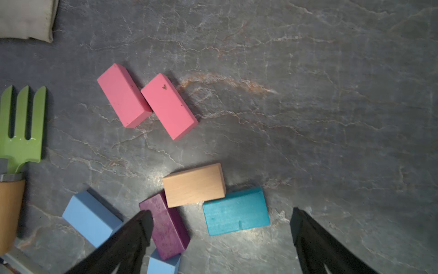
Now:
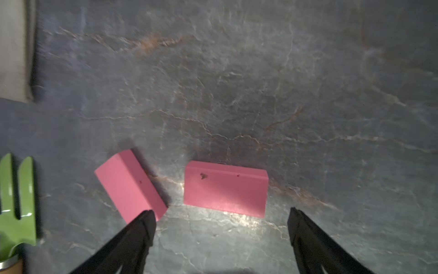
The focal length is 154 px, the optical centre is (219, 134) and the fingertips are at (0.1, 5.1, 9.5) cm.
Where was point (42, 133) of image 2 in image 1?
[56, 66]
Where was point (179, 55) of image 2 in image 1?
out of view
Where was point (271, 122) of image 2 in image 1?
[226, 35]
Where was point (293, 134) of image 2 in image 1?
[242, 42]
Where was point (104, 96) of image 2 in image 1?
[108, 31]
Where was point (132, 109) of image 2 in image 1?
[128, 38]
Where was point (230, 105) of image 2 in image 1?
[198, 26]
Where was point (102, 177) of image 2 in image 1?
[103, 83]
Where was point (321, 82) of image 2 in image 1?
[257, 4]
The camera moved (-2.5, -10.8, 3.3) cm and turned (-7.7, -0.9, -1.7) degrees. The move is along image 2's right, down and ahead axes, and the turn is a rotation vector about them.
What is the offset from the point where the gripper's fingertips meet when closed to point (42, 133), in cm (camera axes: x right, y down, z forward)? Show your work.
Match in image 1: (56, 66)
Lens distortion: small
Without the rotation = (56, 66) rotated by (7.7, 0.9, 1.7) degrees = (52, 36)
Parallax in y = 36 − 133 = -97 px
Pixels from centre = 36 − 134 = -98 px
Depth = (focal length × move down − pixels from centre × move ahead) / parallax = (154 × (-10.8) − (-98) × 3.3) / (-97) = (-1663.2 − (-323.4)) / (-97) = -1339.8 / (-97) = 13.8 cm
Right of the camera = (x − centre x) × depth / focal length = (42 − 219) × 13.8 / 154 = -15.9 cm
Down from the camera = (y − centre y) × depth / focal length = (133 − 134) × 13.8 / 154 = -0.1 cm
Offset = (right, down, depth) − fingertips = (-15.9, -0.1, 13.8) − (0.1, 5.1, 9.5) = (-16.0, -5.2, 4.3) cm
Is that point where the fingertips would close? no
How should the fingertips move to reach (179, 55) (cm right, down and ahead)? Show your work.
Match in image 1: out of view, so can't triangulate
Depth ≈ 11.9 cm
Right of the camera ≈ -3.1 cm
Down from the camera ≈ -5.7 cm
Offset = (right, down, depth) − fingertips = (-3.1, -5.7, 11.9) − (0.1, 5.1, 9.5) = (-3.2, -10.8, 2.4) cm
Is that point where the fingertips would close? no
